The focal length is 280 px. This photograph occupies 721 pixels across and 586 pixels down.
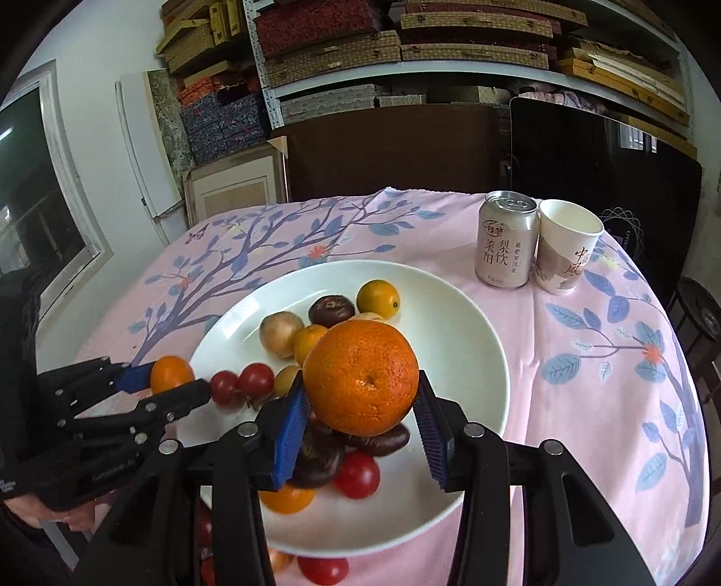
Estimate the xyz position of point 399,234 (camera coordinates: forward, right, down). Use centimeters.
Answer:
(36.9, 5.1, -10.0)

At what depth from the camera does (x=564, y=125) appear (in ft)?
1.84

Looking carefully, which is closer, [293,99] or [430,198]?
[430,198]

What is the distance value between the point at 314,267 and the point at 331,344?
0.19 metres

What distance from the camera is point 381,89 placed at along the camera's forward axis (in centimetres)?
84.3

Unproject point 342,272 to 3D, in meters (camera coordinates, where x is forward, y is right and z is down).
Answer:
(0.281, -0.020, -0.036)

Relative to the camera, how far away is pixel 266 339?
0.725ft

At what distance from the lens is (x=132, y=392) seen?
14.1 cm

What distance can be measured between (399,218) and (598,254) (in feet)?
0.98

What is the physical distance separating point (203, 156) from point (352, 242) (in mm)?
1379

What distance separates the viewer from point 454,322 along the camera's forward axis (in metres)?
0.22

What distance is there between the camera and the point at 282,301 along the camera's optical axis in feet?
0.91

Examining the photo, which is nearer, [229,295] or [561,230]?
[561,230]

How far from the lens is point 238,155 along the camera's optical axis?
101.5 centimetres

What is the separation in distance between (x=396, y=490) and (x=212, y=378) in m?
0.16

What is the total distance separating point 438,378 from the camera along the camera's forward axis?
20.1 cm

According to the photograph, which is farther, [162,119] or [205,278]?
[162,119]

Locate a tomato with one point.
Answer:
[322,569]
